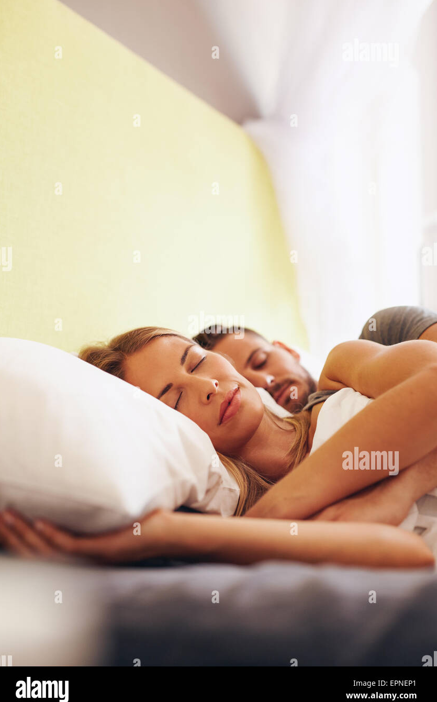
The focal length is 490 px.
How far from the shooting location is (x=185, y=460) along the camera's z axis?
65 centimetres

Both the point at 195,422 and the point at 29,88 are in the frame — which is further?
the point at 29,88

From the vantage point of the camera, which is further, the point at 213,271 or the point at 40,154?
the point at 213,271

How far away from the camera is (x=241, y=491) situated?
0.76 metres

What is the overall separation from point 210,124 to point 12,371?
5.69 feet

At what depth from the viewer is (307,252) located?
7.87 feet

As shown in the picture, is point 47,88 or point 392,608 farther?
point 47,88

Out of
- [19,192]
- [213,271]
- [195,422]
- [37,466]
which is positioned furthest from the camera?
[213,271]

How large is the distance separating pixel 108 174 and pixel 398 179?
81.2 inches

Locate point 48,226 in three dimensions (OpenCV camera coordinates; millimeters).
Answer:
(-407, -298, 1171)

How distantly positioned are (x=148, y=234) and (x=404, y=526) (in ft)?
3.97

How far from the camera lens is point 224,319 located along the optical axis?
6.39 feet

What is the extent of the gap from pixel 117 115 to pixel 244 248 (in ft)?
2.81

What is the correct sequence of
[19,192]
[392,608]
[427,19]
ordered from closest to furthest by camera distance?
1. [392,608]
2. [19,192]
3. [427,19]

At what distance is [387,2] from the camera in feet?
5.92

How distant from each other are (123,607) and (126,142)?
138 cm

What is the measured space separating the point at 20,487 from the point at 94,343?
26.4 inches

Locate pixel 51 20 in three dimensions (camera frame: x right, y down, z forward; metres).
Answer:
(-0.41, -0.82, 1.21)

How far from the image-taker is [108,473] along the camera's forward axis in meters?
0.53

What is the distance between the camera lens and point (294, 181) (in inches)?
94.0

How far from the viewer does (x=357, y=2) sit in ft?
5.78

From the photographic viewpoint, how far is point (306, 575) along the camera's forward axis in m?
0.47

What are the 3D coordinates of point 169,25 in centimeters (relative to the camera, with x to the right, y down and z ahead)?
(-17, -114, 171)
